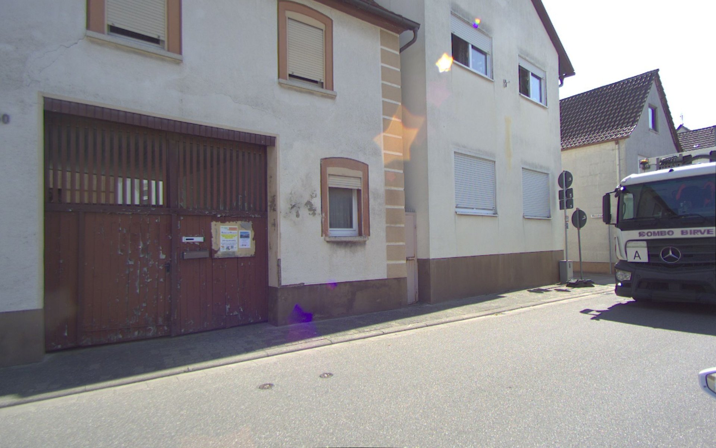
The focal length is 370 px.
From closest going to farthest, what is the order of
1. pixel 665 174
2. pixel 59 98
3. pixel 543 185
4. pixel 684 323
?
1. pixel 59 98
2. pixel 684 323
3. pixel 665 174
4. pixel 543 185

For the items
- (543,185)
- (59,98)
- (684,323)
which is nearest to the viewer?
(59,98)

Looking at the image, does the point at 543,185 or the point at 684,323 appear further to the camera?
the point at 543,185

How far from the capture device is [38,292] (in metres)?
4.90

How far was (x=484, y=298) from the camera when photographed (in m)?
8.95

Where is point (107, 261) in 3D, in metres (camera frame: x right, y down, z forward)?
(-3.71, 0.49, 5.38)

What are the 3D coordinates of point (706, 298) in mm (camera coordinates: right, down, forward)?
(8133, 1628, 8632)

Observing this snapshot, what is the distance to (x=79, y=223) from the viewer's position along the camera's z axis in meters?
5.20

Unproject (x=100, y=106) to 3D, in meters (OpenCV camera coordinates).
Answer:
(-3.63, -1.61, 5.14)

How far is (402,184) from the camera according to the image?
8905 millimetres

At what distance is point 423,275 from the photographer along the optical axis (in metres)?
8.57

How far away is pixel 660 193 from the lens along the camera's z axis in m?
9.55

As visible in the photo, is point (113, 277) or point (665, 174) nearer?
point (113, 277)

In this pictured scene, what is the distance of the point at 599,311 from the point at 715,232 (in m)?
2.69

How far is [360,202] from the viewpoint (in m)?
7.57

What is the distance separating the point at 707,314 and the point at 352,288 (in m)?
6.85

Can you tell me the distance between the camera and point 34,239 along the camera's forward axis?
184 inches

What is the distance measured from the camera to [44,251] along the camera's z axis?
4990mm

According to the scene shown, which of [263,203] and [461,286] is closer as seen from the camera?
[263,203]

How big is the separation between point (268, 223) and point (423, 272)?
3.87 metres

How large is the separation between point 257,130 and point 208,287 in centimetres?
271

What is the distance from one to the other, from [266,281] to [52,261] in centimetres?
302

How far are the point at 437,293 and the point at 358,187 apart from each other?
10.3ft
